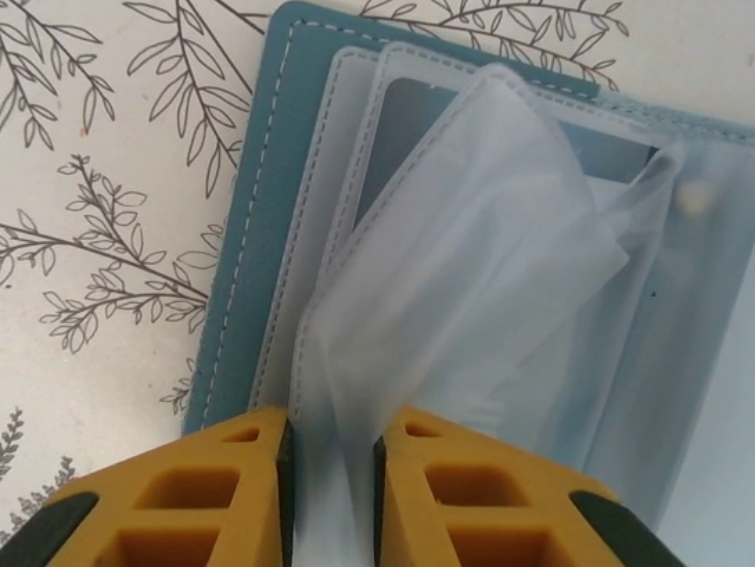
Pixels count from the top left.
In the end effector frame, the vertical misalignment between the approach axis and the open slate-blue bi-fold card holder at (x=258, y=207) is 1.3 in up.
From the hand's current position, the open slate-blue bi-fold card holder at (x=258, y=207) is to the left.
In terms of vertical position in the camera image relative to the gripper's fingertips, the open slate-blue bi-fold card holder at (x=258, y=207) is further up.
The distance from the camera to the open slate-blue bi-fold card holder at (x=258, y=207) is 3.8 in.
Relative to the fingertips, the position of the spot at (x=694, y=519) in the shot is lower.
